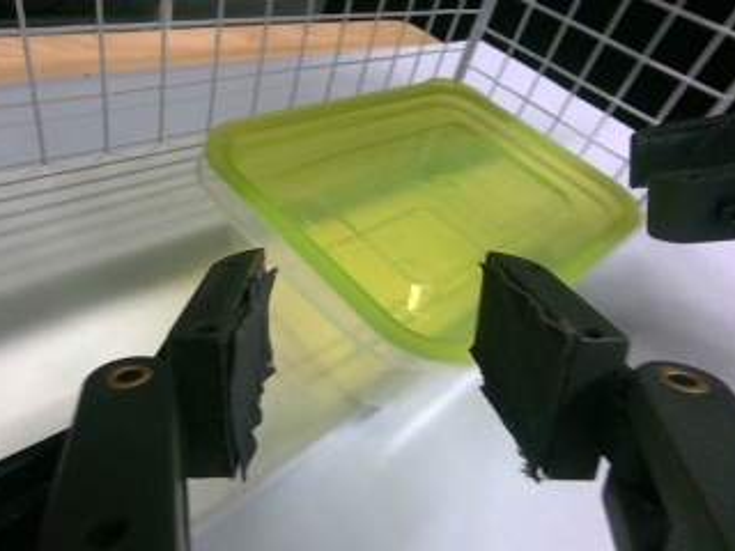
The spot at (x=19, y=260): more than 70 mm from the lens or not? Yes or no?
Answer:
Yes.
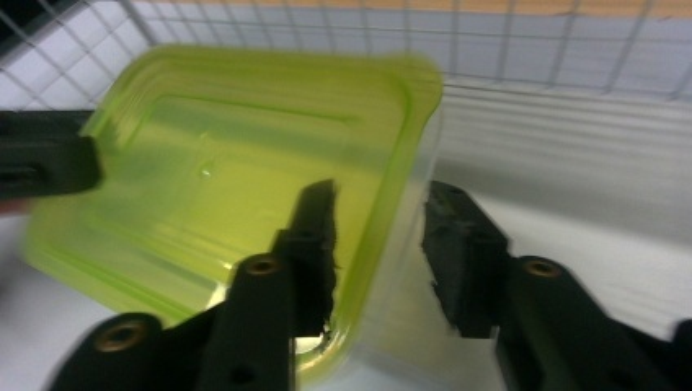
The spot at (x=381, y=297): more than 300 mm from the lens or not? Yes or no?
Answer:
No.
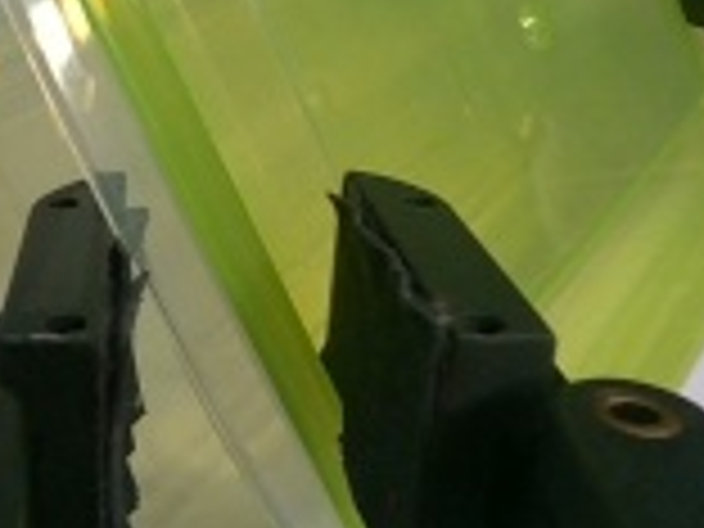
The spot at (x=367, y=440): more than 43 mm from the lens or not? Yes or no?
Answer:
Yes.
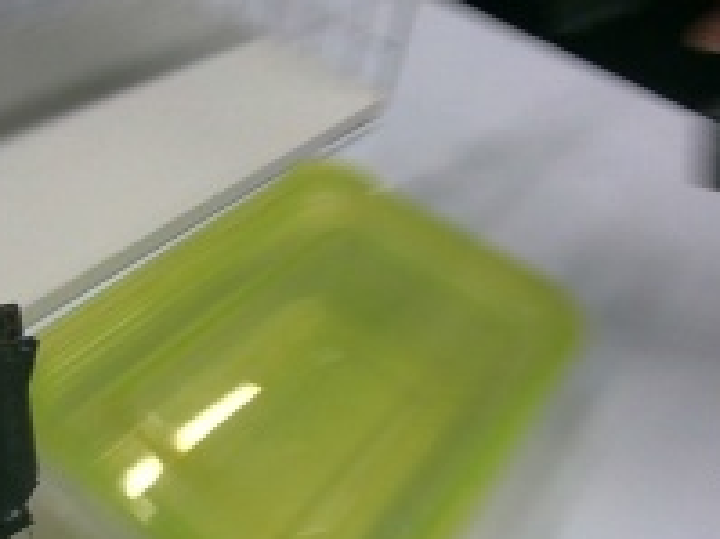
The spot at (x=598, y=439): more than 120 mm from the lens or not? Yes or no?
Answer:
Yes.
